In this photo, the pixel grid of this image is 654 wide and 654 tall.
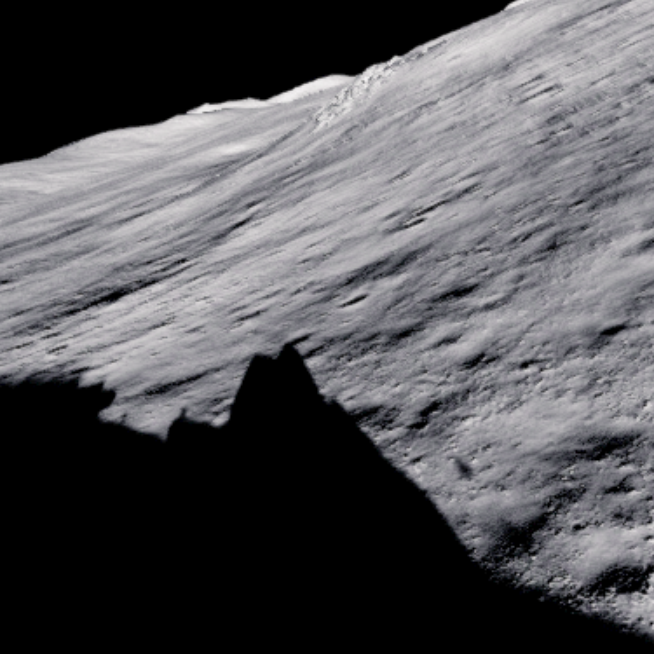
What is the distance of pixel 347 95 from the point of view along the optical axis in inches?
1910

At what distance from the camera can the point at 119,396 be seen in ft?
48.6

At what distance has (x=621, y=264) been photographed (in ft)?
33.9

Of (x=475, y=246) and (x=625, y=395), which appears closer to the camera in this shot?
(x=625, y=395)

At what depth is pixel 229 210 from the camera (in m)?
33.8

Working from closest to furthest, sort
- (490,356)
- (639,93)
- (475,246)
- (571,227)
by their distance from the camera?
(490,356) < (571,227) < (475,246) < (639,93)

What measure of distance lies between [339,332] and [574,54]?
22567 millimetres

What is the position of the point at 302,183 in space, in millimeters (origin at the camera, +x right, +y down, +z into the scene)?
(-1298, -7879, 30710)

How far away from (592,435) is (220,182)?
1676 inches

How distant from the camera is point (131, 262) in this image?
106ft

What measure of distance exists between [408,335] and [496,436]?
3.91 m

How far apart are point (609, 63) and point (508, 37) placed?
17518mm

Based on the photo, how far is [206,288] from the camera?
2098 cm

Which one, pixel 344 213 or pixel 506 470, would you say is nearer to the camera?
pixel 506 470

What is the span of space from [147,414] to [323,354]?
4401 mm

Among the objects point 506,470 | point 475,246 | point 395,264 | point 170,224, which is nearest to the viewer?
point 506,470

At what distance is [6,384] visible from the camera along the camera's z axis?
19457 mm

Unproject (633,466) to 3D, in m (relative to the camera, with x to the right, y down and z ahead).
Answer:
(3.68, 1.67, 6.54)

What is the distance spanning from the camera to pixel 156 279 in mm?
25742

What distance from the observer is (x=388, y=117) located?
35392 mm

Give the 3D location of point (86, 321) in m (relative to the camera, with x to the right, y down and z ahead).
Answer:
(-9.93, -0.23, 23.63)

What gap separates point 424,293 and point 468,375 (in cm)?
383
